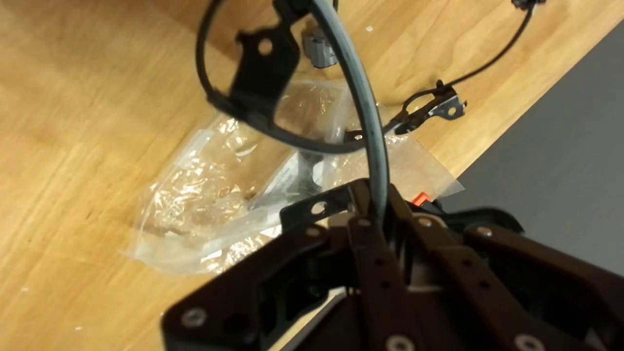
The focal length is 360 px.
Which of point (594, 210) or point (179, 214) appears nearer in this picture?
point (179, 214)

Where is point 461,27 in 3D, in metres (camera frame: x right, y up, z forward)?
(0.143, 0.144, 0.343)

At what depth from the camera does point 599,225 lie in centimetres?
55.6

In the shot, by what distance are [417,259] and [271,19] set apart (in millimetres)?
223

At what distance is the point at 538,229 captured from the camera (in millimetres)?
602

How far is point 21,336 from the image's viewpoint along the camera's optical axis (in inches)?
13.39

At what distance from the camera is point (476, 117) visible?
0.424 metres

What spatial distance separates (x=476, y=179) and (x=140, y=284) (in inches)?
22.76

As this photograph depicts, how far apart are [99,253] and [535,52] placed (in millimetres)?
495

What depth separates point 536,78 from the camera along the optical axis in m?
0.425

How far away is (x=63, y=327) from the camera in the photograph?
0.354 m

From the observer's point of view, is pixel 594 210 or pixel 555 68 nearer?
pixel 555 68

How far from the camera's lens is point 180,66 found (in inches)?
10.46

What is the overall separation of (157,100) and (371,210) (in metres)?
0.205

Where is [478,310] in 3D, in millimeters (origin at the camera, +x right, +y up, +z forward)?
(36, -29, 77)

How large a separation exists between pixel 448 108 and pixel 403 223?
0.280 meters

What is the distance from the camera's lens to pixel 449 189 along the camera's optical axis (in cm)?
47.8

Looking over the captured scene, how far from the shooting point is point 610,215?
55.1 centimetres

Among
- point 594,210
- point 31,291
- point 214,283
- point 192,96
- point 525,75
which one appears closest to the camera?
point 214,283

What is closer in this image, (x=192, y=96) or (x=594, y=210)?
(x=192, y=96)

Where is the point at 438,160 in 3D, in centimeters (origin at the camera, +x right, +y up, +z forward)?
(15.4, 2.0, 44.0)

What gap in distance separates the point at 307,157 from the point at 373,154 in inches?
8.39

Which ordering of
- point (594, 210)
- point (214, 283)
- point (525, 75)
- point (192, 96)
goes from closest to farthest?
point (214, 283), point (192, 96), point (525, 75), point (594, 210)
